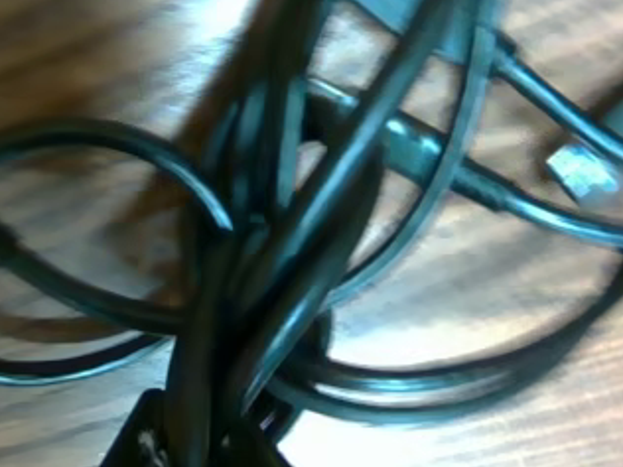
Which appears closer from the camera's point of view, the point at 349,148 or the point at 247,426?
the point at 247,426

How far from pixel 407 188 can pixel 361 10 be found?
39 mm

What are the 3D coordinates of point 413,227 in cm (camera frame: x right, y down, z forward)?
(2.1, -0.1, 14.1)

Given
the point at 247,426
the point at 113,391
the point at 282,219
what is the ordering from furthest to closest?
the point at 113,391 → the point at 282,219 → the point at 247,426

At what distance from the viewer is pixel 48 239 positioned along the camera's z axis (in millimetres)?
122

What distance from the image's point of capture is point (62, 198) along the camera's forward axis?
4.73 inches

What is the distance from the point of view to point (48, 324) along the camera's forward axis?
12.9cm

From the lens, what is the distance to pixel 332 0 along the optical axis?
11.5 cm

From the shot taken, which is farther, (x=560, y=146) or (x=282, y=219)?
(x=560, y=146)

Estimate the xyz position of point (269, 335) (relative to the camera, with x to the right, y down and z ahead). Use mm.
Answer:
(-7, 17, 106)

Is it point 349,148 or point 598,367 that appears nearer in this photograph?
point 349,148

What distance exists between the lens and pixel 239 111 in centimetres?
12.1

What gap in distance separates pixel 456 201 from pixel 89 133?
0.08 metres

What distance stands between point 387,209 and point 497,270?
33mm

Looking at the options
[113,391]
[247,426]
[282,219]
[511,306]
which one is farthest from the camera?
[511,306]

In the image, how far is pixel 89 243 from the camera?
125 millimetres

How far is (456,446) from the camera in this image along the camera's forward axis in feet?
0.57

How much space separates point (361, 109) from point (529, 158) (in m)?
0.05

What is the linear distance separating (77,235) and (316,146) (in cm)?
5.1

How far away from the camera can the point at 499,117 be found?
142 mm

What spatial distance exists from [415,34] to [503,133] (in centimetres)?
4.1

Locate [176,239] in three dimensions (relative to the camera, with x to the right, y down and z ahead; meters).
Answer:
(-0.028, 0.001, 0.130)

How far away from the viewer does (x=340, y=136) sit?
0.11m
